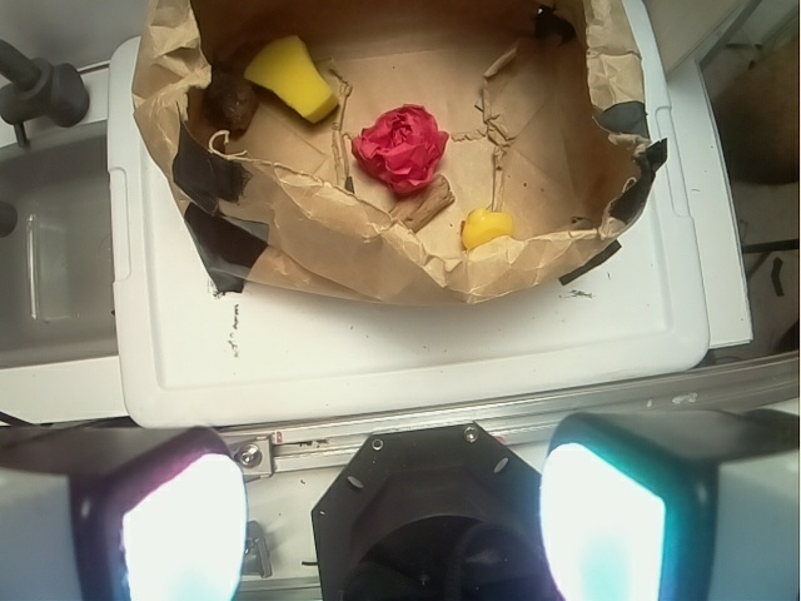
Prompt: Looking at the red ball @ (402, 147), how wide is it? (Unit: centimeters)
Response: approximately 5.3 centimeters

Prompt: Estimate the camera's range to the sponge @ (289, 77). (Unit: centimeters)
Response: approximately 26.3 centimeters

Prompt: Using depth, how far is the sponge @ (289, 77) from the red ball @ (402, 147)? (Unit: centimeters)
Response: approximately 9.1 centimeters

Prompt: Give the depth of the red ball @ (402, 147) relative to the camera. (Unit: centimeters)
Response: approximately 24.7 centimeters

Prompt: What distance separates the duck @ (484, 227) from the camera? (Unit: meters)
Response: approximately 0.263 meters

